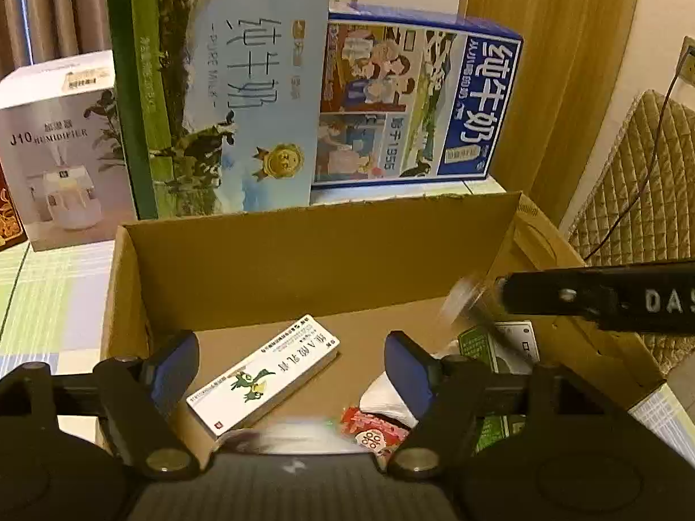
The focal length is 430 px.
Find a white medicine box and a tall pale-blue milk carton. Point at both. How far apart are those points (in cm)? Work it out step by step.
White medicine box: at (264, 380), depth ≈ 30.4 cm
Tall pale-blue milk carton: at (224, 102), depth ≈ 38.9 cm
Offset across the image ≈ 24.0 cm
Depth offset = 38.9 - 30.4 = 8.5 cm
Straight-line distance = sqrt(offset across the image^2 + depth offset^2) = sqrt(24.0^2 + 8.5^2) = 25.5 cm
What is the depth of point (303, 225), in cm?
30.5
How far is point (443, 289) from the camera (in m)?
0.399
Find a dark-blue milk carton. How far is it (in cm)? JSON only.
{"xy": [418, 96], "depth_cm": 48.4}
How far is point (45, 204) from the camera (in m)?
0.391
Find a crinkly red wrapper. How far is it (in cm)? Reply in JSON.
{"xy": [372, 429], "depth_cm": 28.8}
